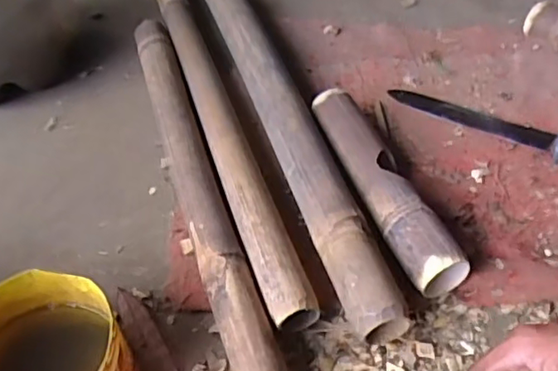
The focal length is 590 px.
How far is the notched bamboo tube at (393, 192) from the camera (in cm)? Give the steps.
Edges: (320, 93), (452, 290)
Physical span ≈ 25.8 cm
Span in pixels = √((452 - 320)² + (290 - 93)²) = 237 px
Distance from the camera = focal length · physical span / span in pixels = 590 · 25.8 / 237 = 64.2 cm
